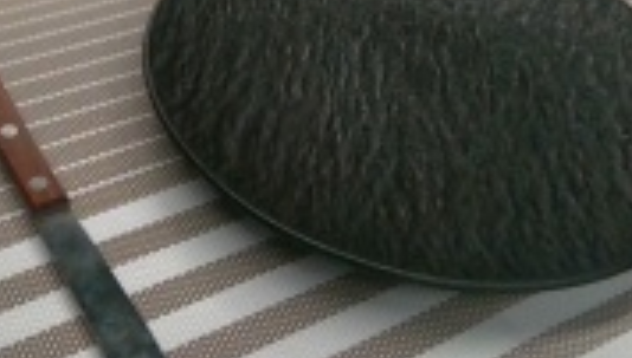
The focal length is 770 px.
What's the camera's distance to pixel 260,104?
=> Maybe 28.4 cm.
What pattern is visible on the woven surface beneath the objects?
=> The surface has a pattern of white and brownish-grey stripes.
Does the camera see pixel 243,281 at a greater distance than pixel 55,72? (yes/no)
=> no
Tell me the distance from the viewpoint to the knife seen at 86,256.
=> About 23.3 cm from the camera.
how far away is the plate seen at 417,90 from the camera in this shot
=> Looks like 30.9 cm.
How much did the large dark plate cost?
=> The price of the plate cannot be determined from the photo.
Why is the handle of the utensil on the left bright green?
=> It is reddish-brown, not green.
